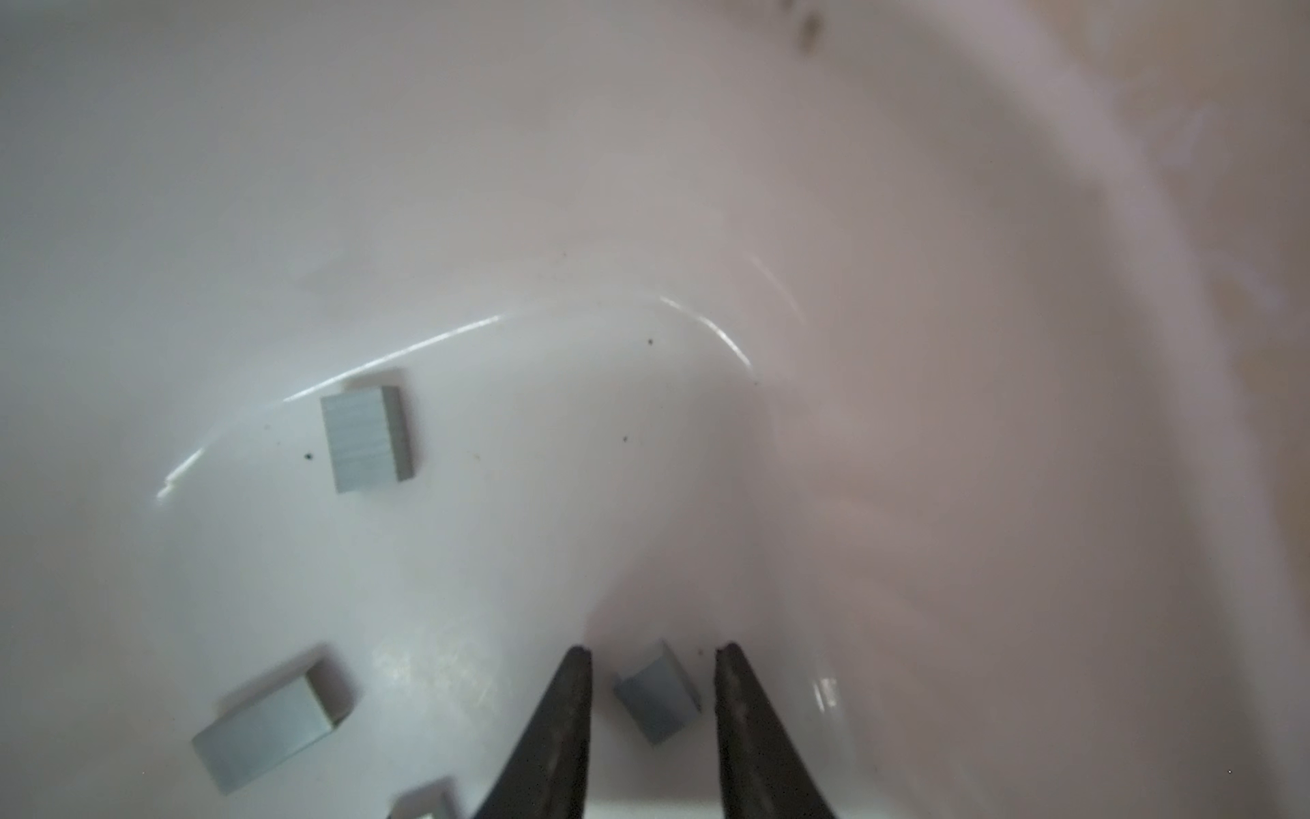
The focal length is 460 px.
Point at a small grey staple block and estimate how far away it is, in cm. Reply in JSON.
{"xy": [361, 413], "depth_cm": 9.0}
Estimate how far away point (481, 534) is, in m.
0.094
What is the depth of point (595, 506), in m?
0.094
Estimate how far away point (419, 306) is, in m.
0.092
